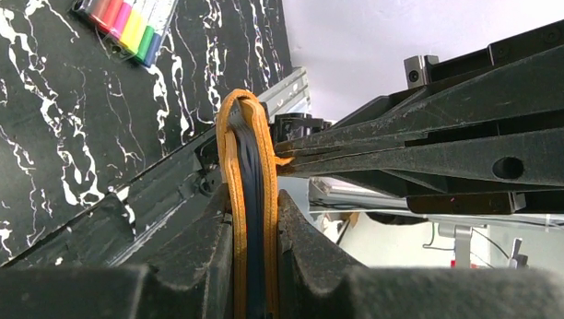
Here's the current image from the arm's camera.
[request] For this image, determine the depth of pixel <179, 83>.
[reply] 49.2 centimetres.
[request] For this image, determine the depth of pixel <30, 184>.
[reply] 32.9 centimetres.
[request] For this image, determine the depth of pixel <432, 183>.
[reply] 17.4 centimetres.
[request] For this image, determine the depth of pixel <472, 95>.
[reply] 14.4 centimetres.
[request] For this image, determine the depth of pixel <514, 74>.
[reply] 13.9 centimetres.
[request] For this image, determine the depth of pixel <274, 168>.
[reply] 10.9 centimetres.
